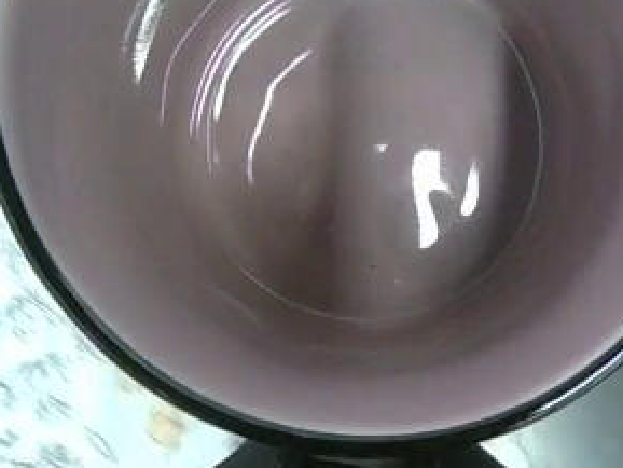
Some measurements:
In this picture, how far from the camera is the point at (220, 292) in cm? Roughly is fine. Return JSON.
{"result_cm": 13}
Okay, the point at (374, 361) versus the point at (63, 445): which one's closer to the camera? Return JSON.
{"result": "point at (374, 361)"}
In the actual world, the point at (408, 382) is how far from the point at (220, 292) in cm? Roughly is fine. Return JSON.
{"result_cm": 4}
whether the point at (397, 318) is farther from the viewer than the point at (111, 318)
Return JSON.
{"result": true}
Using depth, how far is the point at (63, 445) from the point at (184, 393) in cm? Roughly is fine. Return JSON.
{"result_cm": 20}
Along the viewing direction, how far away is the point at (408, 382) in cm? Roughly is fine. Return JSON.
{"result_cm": 11}
